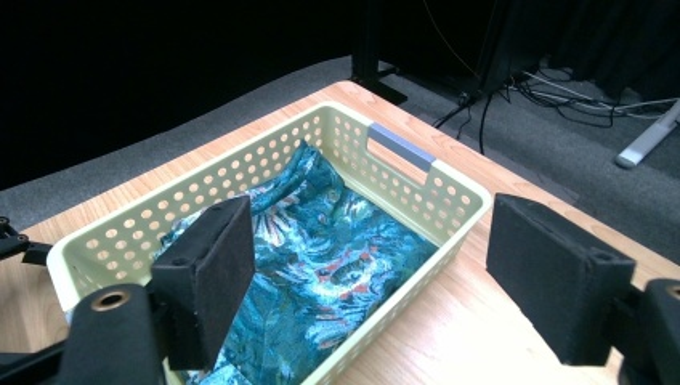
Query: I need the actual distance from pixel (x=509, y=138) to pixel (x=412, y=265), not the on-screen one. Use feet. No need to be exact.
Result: 5 ft
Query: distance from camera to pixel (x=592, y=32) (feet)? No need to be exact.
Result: 6 ft
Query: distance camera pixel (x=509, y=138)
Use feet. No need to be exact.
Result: 5 ft
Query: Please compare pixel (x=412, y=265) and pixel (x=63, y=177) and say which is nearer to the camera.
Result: pixel (x=412, y=265)
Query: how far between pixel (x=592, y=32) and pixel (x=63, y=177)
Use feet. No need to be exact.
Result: 8 ft
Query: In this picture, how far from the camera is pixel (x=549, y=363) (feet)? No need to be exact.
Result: 1 ft
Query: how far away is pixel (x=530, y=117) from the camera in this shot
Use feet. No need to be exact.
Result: 5 ft
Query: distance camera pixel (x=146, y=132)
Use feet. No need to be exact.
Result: 4 ft
